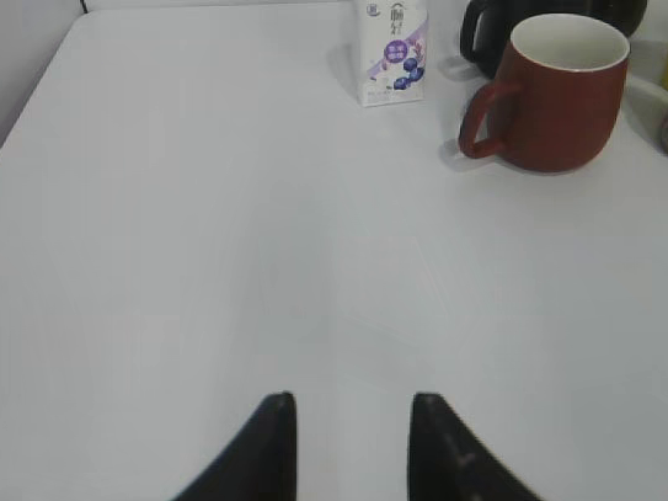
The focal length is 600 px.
How much do the fingers need to go left or right to get in line with the red cup, in mm?
About 141 mm right, I think.
In the wrist camera image, does the gripper need to move up or down to point straight at the red cup?
Shift up, then it points at the red cup.
